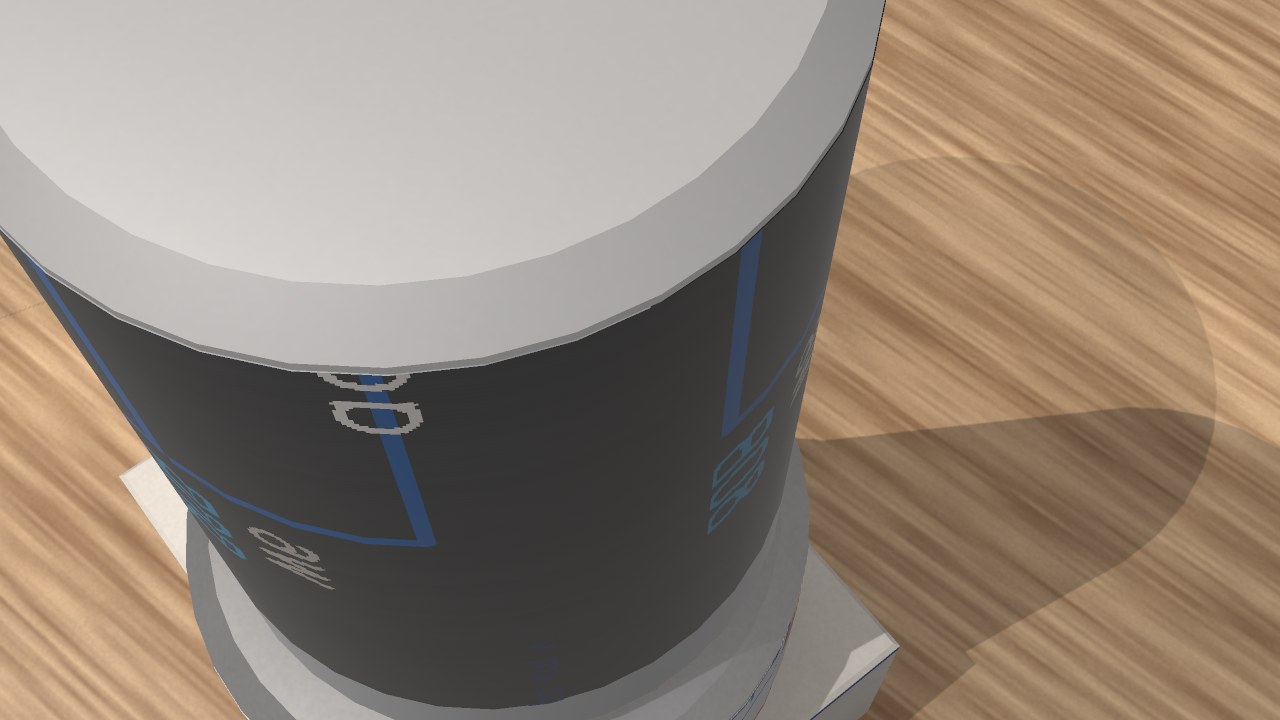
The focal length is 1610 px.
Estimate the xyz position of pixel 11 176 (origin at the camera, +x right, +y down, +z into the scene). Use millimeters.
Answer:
(-43, -13, 110)

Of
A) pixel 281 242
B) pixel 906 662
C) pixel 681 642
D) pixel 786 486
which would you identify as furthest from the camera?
pixel 906 662

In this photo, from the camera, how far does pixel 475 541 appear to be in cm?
13.7

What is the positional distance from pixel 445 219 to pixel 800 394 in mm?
67

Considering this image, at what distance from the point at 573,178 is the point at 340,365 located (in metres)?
0.02

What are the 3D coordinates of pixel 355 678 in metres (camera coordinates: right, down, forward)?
(-0.033, 0.037, 0.185)

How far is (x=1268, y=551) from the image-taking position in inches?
12.04

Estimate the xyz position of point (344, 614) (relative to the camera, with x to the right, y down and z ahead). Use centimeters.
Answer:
(-2.9, 2.5, 15.9)

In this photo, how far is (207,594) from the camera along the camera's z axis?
211 millimetres

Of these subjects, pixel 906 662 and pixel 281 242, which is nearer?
pixel 281 242

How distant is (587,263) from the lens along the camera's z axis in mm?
107

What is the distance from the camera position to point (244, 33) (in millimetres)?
114

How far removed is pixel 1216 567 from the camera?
0.30m

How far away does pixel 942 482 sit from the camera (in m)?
0.31

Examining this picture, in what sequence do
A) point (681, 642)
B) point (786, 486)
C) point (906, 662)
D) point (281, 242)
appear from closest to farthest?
point (281, 242) → point (681, 642) → point (786, 486) → point (906, 662)

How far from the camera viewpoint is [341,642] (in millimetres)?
171

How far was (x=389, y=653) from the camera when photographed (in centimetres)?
16.9

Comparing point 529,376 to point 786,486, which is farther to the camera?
point 786,486

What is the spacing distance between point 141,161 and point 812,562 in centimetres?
15.9

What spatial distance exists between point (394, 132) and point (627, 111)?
0.63 inches

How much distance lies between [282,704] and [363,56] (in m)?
0.11

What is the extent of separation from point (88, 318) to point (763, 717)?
0.484 ft

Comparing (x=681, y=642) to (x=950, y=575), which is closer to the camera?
(x=681, y=642)
